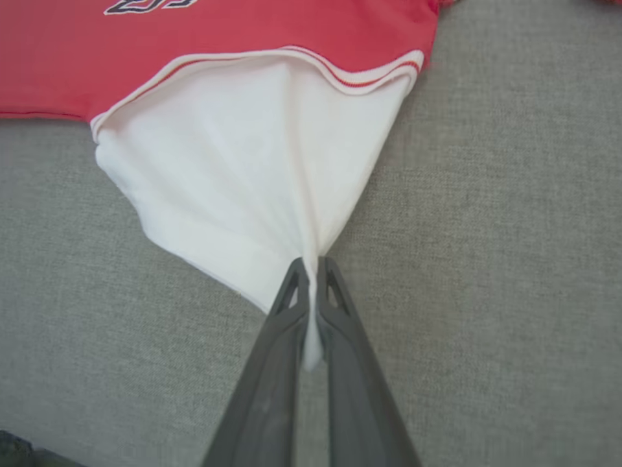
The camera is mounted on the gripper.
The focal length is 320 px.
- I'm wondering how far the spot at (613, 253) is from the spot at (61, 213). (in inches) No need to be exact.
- 10 inches
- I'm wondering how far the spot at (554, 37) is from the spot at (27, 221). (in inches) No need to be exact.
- 11 inches
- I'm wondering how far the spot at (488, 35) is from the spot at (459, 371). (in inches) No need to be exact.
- 6 inches
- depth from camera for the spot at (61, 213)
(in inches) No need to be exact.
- 7 inches
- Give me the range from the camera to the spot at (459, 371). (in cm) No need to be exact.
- 11 centimeters
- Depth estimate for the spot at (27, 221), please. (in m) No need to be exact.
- 0.17 meters
